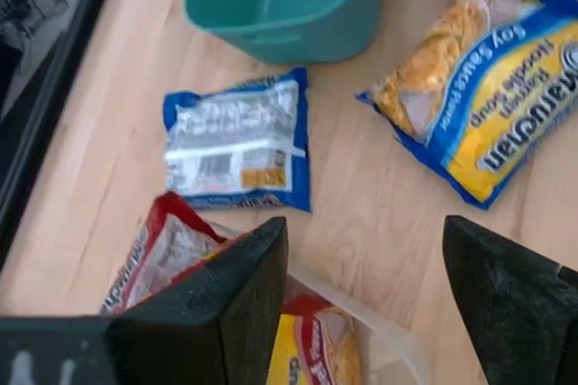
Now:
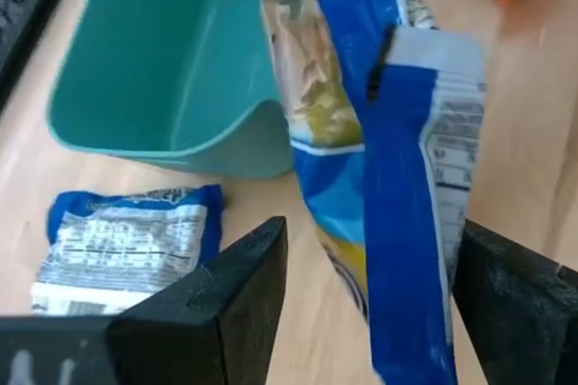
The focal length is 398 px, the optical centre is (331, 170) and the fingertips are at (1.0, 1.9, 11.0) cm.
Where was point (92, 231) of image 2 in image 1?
[208, 110]
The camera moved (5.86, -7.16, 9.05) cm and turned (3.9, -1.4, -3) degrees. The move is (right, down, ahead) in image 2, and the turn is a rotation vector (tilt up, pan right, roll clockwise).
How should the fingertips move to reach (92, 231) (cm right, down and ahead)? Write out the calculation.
Match in image 1: (208, 110)
Lens distortion: small
Corrected for the turn = (208, 110) rotated by (-3.9, 1.4, 3) degrees = (222, 132)
Disparity in x = 222 - 92 = 130 px
Pixels from centre = 222 - 331 = -109 px
Depth = (focal length · move right - pixels from centre · move ahead) / disparity = (398 · 5.86 - (-109) · 9.05) / 130 = (2332.28 - (-986.45)) / 130 = 3318.73 / 130 = 25.5 cm
Right of the camera ≈ -15.5 cm
Down from the camera ≈ 3.9 cm
Offset = (right, down, depth) - fingertips = (-15.5, 3.9, 25.5) - (1.0, 1.9, 11.0) = (-16.5, 2.0, 14.5) cm
Would the fingertips close on that exact spot? no
